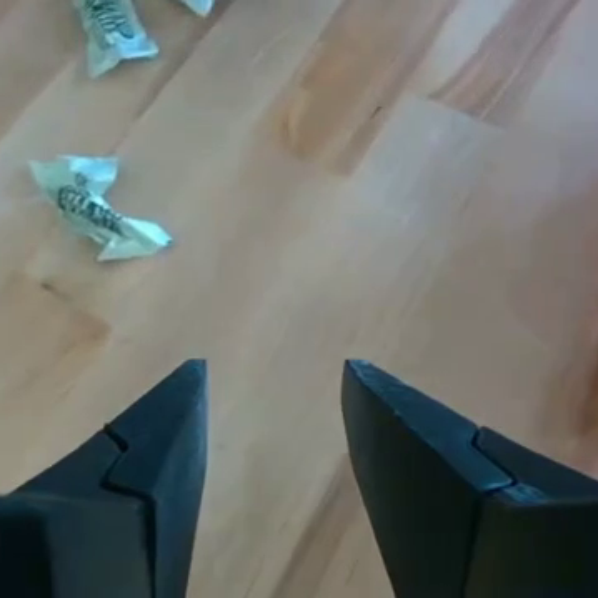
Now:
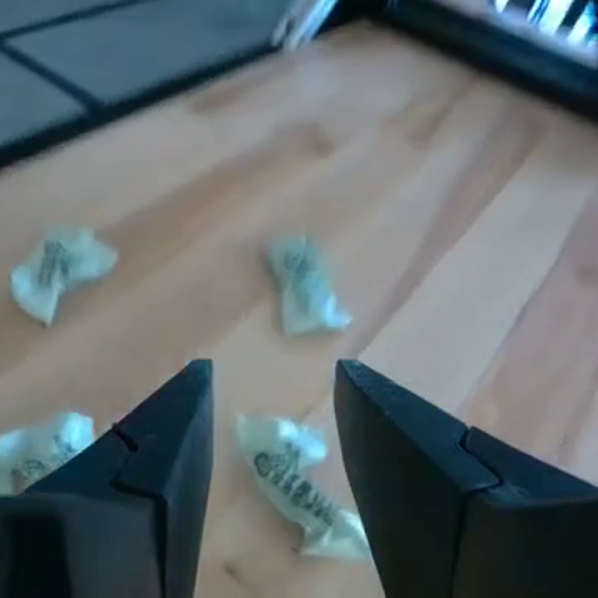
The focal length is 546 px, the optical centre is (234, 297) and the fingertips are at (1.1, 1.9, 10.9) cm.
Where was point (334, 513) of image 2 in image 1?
[118, 221]
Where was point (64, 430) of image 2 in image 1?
out of view
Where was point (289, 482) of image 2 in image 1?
[79, 206]
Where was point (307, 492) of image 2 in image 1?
[93, 209]
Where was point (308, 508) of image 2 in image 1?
[97, 222]
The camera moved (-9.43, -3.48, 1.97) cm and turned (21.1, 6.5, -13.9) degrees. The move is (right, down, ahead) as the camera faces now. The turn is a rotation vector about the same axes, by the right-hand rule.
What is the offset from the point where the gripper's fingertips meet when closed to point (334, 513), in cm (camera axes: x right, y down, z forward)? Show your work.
Same point in image 1: (118, 221)
Lens distortion: small
With the camera's turn undone = (118, 221) rotated by (-21.1, -6.5, 13.9) degrees = (48, 389)
Shift in x = 48 − 334 = -286 px
Pixels from centre = 48 − 234 = -186 px
Depth = (focal length × move right − pixels from centre × move ahead) ÷ shift = (546 × (-9.43) − (-186) × 1.97) ÷ (-286) = (-5148.78 − (-366.42)) ÷ (-286) = -4782.36 ÷ (-286) = 16.7 cm
Right of the camera = (x − centre x) × depth ÷ focal length = (334 − 234) × 16.7 ÷ 546 = 3.1 cm
Down from the camera = (y − centre y) × depth ÷ focal length = (513 − 297) × 16.7 ÷ 546 = 6.6 cm
Offset = (right, down, depth) − fingertips = (3.1, 6.6, 16.7) − (1.1, 1.9, 10.9) = (2.0, 4.7, 5.8) cm
Would the fingertips close on that exact spot? no
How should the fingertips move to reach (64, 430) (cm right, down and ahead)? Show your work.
Same point in image 1: out of view, so can't triangulate
Estimated depth ≈ 17.4 cm
Right of the camera = (x − centre x) × depth ÷ focal length = (64 − 234) × 17.4 ÷ 546 = -5.4 cm
Down from the camera = (y − centre y) × depth ÷ focal length = (430 − 297) × 17.4 ÷ 546 = 4.2 cm
Offset = (right, down, depth) − fingertips = (-5.4, 4.2, 17.4) − (1.1, 1.9, 10.9) = (-6.5, 2.3, 6.5) cm
Would the fingertips close on that exact spot? no
